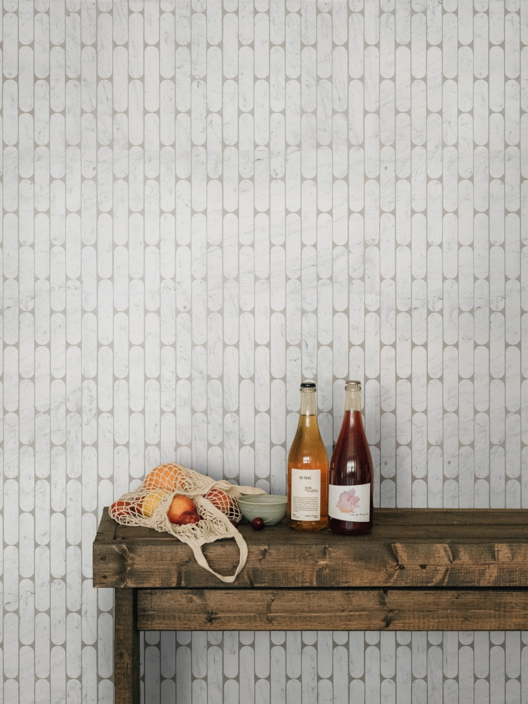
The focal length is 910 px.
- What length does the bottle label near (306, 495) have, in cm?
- approx. 10 cm
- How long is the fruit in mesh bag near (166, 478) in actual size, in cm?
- approx. 8 cm
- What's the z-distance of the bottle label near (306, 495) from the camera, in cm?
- approx. 174 cm
